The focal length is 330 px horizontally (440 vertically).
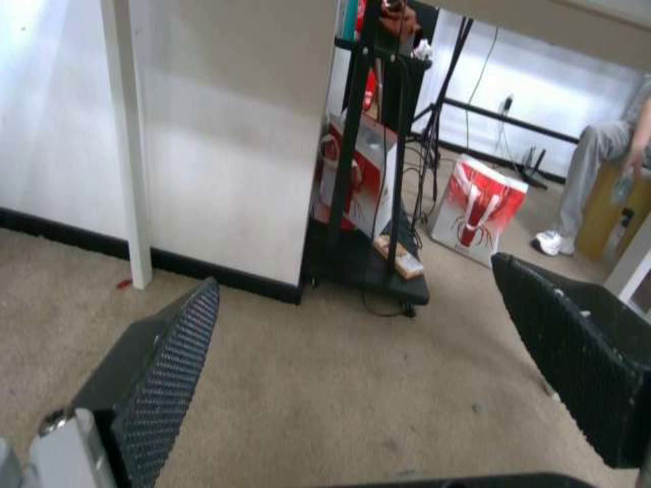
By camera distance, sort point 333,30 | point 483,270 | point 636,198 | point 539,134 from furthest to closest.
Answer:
point 539,134 > point 636,198 > point 483,270 > point 333,30

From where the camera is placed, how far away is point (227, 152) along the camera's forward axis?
0.818 meters

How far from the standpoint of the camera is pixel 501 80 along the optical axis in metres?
2.589

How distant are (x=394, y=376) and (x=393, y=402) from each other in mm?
70

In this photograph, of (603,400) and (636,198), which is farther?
(636,198)

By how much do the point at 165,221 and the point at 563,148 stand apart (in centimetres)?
310.8

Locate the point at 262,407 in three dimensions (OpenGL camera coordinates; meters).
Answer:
(-0.140, -0.257, -0.719)

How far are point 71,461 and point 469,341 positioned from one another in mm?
1126

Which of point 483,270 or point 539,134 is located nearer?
point 483,270

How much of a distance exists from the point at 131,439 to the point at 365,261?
1037 millimetres

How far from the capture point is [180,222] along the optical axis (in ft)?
2.938

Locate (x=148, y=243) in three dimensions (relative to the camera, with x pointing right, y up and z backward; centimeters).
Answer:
(-47.4, 1.5, -86.9)

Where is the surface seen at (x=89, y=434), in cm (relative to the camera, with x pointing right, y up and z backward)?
(-4.7, -2.7, -6.4)

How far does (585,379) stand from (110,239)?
3.537ft

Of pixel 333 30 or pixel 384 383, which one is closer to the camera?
pixel 333 30

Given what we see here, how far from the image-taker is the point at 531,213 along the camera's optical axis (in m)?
2.150

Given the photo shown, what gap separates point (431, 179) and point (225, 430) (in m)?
1.773

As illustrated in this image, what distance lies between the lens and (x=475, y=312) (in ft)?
3.860

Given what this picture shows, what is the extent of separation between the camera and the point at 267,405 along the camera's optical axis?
0.727m

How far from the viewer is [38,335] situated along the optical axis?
0.715 m

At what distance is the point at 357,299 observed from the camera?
1064 millimetres

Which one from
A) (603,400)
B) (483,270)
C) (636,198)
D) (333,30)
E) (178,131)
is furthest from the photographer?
(636,198)

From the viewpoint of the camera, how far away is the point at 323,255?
41.83 inches
